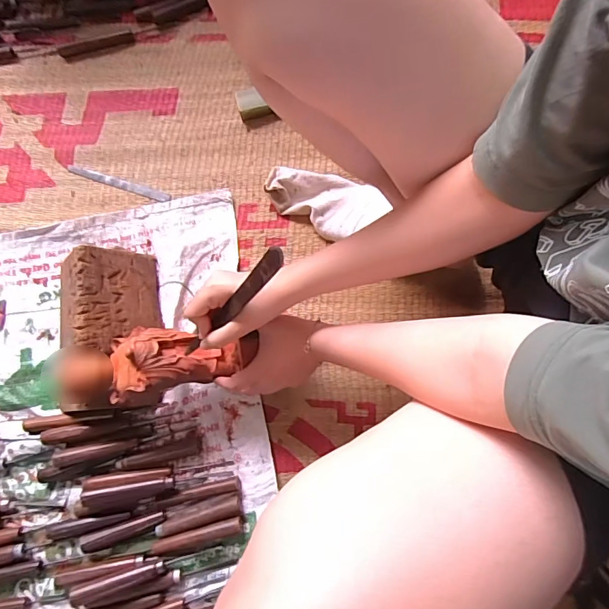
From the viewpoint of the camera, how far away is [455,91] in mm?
344

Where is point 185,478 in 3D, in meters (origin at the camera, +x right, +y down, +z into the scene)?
(-0.153, 0.223, 0.564)

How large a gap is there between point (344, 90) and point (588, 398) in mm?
271

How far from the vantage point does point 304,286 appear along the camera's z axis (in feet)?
1.447

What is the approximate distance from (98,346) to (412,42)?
47.3 cm

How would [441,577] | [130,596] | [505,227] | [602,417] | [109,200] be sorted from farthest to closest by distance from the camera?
[109,200] → [130,596] → [505,227] → [441,577] → [602,417]

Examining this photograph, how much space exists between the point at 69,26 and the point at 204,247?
1.409ft

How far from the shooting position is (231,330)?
1.493 ft

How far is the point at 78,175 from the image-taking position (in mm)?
658

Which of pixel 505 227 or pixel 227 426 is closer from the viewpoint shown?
pixel 505 227

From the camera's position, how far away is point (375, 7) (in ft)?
0.993

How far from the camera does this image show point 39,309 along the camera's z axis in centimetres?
61.2

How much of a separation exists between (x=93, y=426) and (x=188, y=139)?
0.433 metres

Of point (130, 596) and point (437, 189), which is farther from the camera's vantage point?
point (130, 596)

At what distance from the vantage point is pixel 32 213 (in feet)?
2.118

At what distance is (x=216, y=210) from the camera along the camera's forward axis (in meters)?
0.638

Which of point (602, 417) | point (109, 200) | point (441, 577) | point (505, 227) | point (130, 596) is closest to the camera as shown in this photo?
point (602, 417)

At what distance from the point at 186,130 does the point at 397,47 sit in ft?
1.442

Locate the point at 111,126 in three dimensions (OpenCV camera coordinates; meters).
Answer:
(-0.295, -0.273, 0.672)

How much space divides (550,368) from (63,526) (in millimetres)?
589

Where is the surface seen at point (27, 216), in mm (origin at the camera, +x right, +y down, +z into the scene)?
(-405, -129, 643)

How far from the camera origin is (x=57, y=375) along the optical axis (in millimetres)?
485

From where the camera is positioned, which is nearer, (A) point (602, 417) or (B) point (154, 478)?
(A) point (602, 417)
